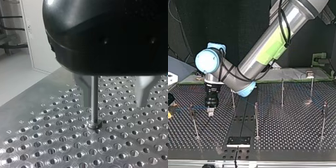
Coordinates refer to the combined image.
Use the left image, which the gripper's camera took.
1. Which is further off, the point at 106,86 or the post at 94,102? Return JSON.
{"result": "point at 106,86"}
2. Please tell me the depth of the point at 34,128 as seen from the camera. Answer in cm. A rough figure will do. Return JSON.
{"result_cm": 27}
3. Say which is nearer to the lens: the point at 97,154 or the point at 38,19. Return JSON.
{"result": "point at 97,154"}
